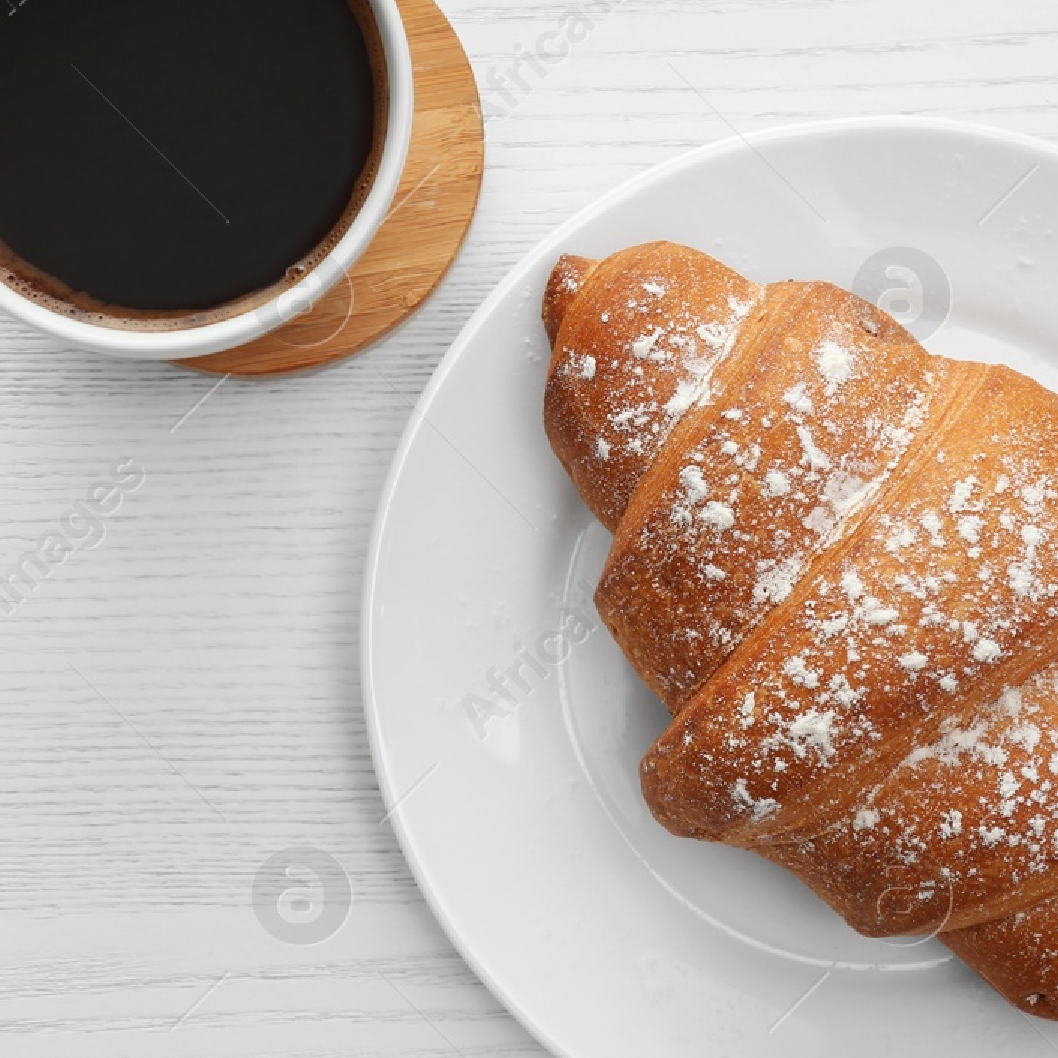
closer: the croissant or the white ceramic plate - The croissant.
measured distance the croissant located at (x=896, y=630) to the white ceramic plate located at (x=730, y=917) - 9cm.
